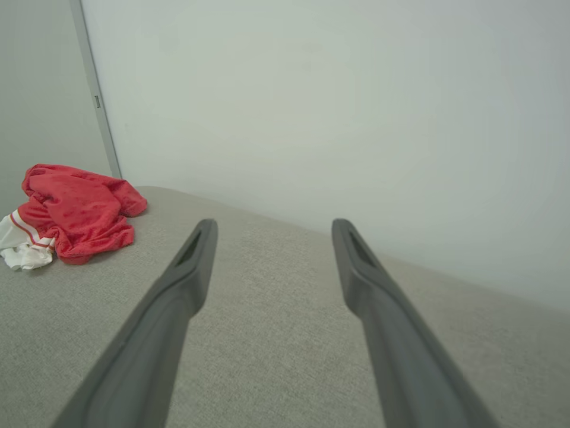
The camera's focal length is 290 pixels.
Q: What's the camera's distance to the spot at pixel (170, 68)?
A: about 0.707 m
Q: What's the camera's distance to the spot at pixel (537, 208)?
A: about 0.456 m
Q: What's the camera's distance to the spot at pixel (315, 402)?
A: about 0.237 m
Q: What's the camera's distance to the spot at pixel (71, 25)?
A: about 0.756 m
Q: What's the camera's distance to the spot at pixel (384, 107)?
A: about 0.508 m
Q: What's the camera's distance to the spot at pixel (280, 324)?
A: about 0.304 m
